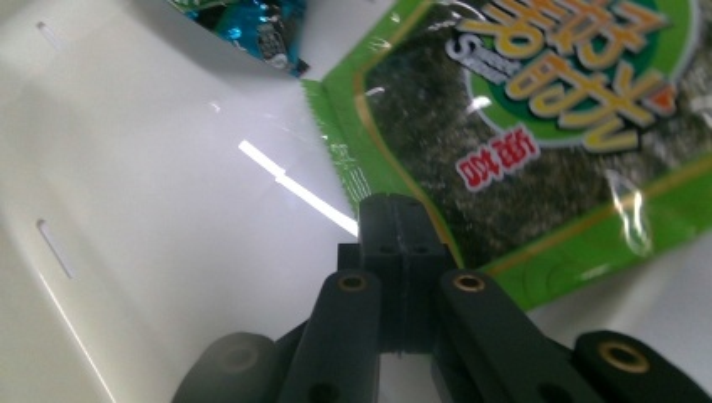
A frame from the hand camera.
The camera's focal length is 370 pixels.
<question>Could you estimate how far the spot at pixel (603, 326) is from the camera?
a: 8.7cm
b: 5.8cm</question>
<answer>a</answer>
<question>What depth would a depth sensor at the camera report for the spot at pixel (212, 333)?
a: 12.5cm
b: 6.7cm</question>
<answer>a</answer>
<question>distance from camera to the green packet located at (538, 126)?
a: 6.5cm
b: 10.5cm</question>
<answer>b</answer>
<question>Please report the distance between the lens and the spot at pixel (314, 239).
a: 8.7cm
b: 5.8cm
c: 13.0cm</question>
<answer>c</answer>
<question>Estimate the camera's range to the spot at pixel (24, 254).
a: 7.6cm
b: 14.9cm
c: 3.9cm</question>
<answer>b</answer>
